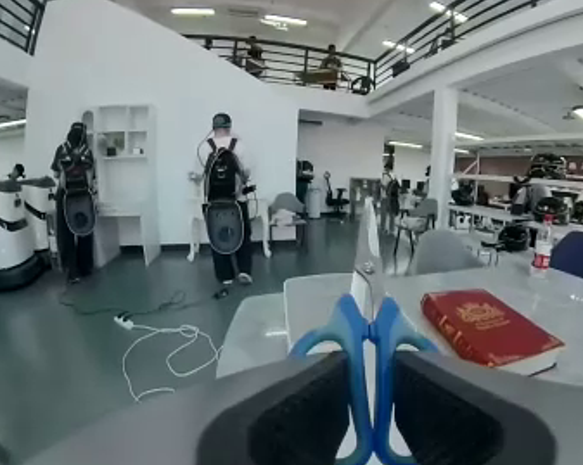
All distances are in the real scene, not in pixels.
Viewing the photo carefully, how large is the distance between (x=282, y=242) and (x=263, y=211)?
843 mm

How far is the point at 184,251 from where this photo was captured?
3.576m

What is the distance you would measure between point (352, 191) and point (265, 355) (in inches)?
238.78

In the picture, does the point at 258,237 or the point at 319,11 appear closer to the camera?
the point at 258,237

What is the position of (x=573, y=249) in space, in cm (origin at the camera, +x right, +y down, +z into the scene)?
(163.5, 11.8, 96.7)

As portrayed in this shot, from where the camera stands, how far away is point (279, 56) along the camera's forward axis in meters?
5.049

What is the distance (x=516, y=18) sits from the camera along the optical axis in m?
1.403

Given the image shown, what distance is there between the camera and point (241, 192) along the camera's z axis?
239.0cm

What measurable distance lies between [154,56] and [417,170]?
6102mm

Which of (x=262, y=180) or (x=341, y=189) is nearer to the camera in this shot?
(x=262, y=180)

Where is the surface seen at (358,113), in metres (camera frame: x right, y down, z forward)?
(1.292, -2.481, 4.963)

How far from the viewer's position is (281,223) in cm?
331.0

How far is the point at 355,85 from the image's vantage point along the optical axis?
203.97 inches

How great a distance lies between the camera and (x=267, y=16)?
600.1 centimetres

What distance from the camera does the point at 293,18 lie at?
6.107 metres

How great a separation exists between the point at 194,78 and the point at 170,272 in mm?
2335

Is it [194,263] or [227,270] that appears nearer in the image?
[227,270]

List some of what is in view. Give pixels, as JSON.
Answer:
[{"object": "blue handles", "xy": [364, 370]}]
